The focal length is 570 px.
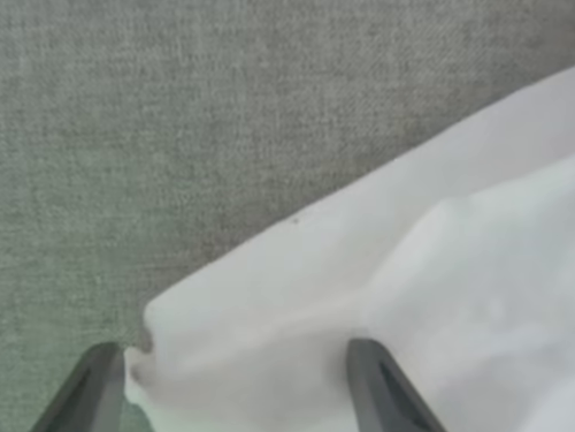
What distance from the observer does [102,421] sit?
0.083 metres

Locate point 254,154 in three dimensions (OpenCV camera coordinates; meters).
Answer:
(-0.007, -0.013, 0.119)

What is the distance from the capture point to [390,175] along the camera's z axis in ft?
0.380

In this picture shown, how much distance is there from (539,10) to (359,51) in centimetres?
3.9

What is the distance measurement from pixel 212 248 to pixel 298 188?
2.2 centimetres

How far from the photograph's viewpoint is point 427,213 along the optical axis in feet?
0.366

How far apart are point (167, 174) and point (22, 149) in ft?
0.100

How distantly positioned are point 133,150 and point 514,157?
0.076 metres

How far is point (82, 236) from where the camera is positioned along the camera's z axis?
4.58 inches

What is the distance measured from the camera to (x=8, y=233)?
11.5cm

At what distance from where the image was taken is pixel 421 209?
0.113 m

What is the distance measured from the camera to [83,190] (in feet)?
0.381

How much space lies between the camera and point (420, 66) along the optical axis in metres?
0.122

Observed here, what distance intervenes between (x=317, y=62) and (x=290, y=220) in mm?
33

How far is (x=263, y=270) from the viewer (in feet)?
0.368

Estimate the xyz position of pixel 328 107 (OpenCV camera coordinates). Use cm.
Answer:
(0.8, -2.2, 12.0)

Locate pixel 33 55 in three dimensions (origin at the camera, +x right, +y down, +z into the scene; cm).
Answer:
(-5.2, -3.3, 11.4)

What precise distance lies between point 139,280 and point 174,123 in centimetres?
3.4
